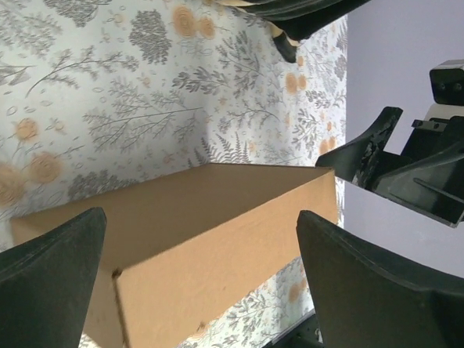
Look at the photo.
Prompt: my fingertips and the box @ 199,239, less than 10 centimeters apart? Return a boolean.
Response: True

